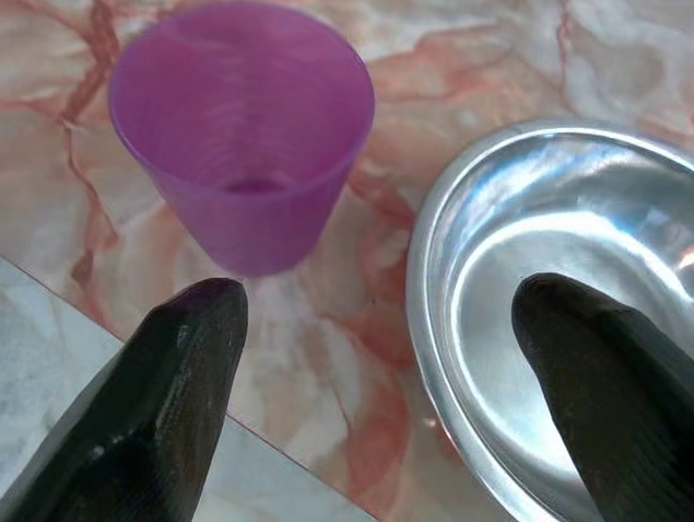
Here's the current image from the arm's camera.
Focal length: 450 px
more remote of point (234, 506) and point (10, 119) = point (10, 119)
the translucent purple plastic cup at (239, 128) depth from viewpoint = 181 mm
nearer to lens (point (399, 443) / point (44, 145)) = point (399, 443)
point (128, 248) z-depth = 184 mm
